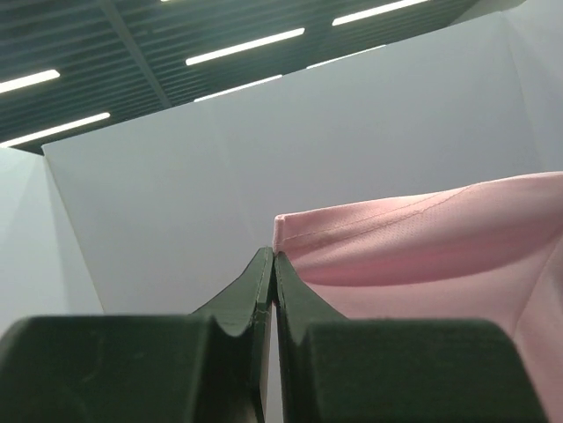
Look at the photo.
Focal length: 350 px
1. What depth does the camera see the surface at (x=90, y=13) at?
Approximately 240.1cm
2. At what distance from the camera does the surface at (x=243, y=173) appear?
Approximately 91.8cm
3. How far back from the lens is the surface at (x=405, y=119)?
Approximately 92.4cm
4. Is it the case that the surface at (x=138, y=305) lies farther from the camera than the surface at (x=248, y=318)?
Yes
